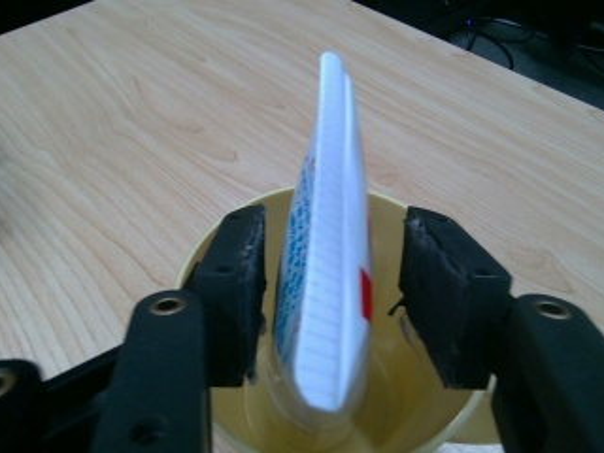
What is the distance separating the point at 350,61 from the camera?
14.26 inches

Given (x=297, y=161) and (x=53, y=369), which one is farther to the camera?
(x=297, y=161)

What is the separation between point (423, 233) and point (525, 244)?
0.606 feet

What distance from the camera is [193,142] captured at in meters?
0.30

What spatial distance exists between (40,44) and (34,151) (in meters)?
0.15

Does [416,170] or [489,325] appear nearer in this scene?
[489,325]

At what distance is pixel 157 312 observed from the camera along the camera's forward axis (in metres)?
0.07

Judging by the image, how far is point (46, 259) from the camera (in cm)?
24.0

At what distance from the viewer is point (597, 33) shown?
5.243 ft

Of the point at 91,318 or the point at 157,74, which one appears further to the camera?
the point at 157,74

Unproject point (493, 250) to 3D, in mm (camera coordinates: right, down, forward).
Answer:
(113, 14, 242)

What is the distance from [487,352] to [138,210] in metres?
0.23

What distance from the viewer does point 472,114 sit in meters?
0.32

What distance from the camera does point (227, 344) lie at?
7.7 cm

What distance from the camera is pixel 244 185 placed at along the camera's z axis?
0.895ft

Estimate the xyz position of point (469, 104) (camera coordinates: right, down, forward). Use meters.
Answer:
(0.132, -0.096, 0.324)

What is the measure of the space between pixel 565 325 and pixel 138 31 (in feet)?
1.43

